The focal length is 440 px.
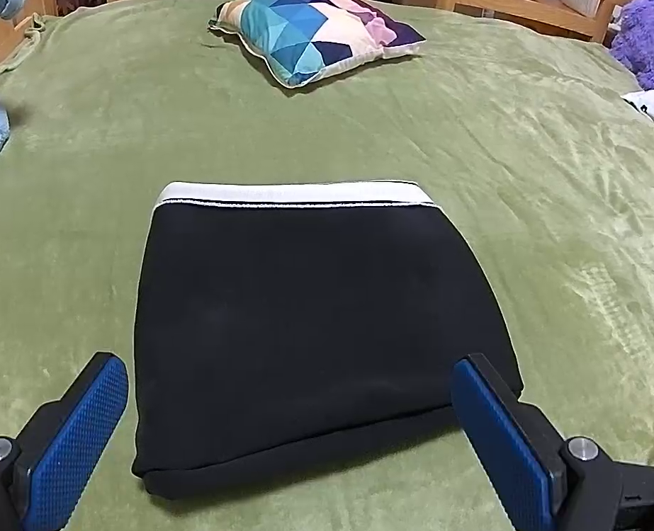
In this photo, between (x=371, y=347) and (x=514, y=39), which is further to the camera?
(x=514, y=39)

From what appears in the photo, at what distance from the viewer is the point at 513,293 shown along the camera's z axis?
472 mm

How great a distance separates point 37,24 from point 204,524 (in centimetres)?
118.1

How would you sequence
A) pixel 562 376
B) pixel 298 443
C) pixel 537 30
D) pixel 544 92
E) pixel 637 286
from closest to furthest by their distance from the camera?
pixel 298 443
pixel 562 376
pixel 637 286
pixel 544 92
pixel 537 30

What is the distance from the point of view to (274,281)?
37.9 cm

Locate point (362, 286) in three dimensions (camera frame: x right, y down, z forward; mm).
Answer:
(32, 19, 389)

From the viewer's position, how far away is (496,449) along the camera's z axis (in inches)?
3.72

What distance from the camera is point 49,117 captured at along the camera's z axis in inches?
23.44

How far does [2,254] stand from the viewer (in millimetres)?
411

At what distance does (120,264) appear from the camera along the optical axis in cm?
43.1

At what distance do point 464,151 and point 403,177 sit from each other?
142 millimetres

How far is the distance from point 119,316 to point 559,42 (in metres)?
1.45

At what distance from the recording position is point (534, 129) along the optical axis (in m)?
0.74

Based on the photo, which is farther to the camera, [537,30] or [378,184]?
[537,30]

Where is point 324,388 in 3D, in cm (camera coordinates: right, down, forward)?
(-0.1, 9.4, 32.4)

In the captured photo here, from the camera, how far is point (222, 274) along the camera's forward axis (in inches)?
14.78

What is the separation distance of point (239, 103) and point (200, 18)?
409 mm
